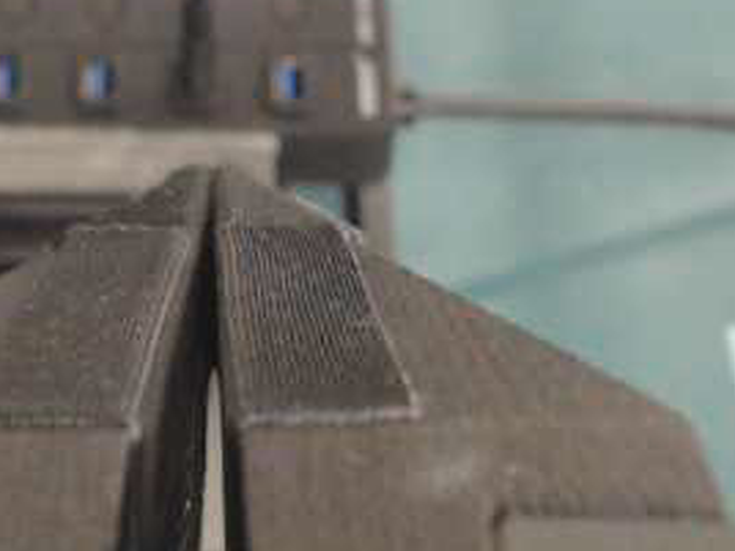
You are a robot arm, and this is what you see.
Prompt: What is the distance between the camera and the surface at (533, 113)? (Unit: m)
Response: 0.42 m.

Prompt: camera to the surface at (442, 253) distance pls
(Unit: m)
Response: 0.43 m.

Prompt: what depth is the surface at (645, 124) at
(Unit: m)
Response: 0.44 m.

